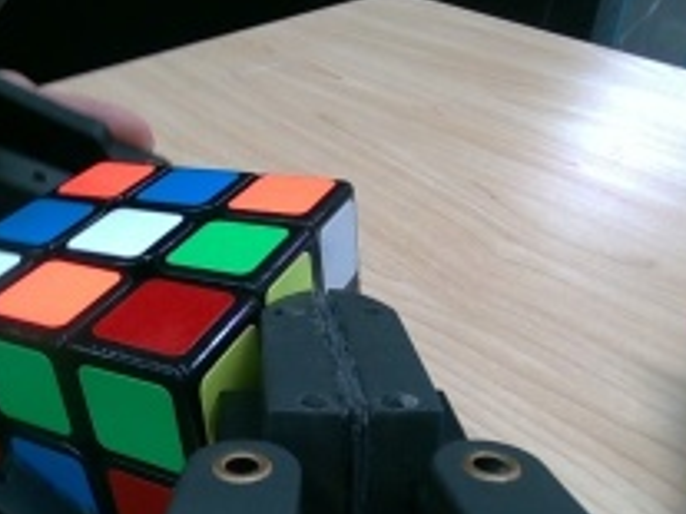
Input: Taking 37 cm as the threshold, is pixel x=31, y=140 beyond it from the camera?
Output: No.
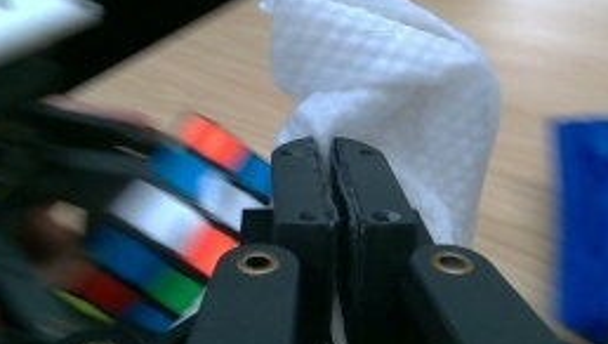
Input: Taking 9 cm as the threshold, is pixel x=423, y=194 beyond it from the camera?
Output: Yes.
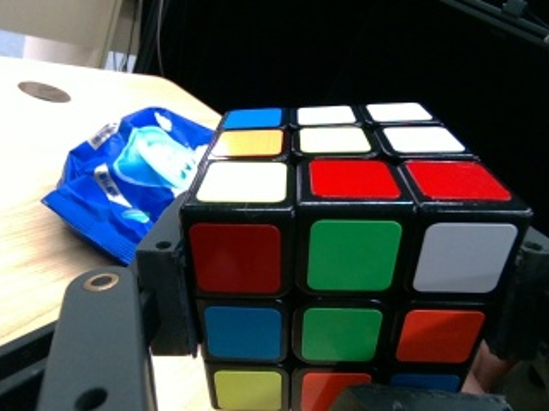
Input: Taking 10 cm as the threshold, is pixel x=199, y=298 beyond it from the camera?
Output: No.
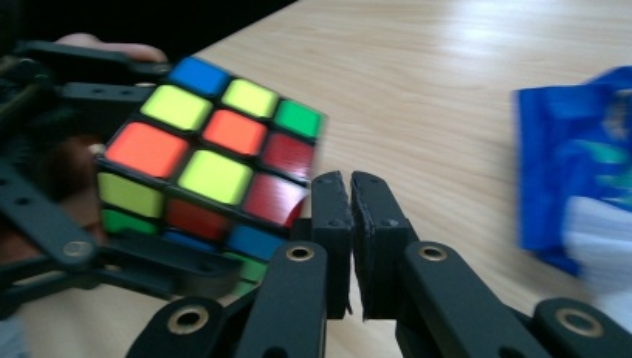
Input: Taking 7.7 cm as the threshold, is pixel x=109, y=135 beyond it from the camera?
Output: Yes.
